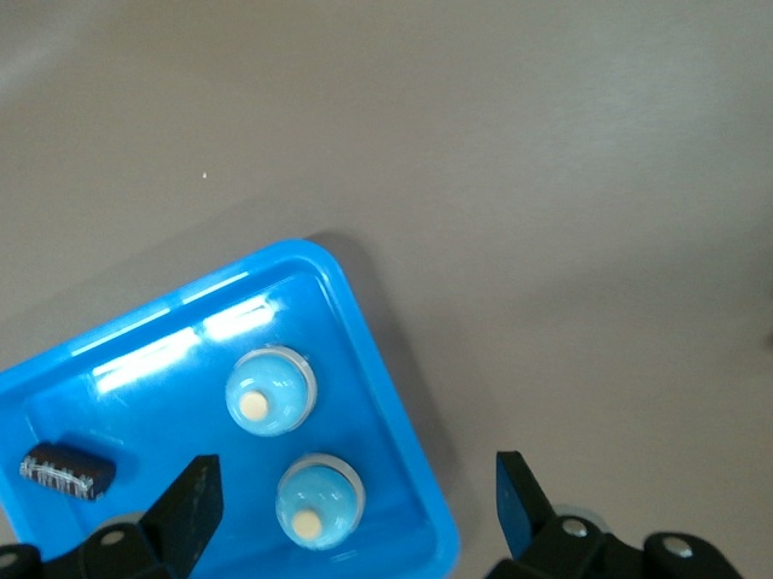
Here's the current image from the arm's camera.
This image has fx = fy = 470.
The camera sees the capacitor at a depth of 35.5 cm.
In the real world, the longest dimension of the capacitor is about 6.5 cm.
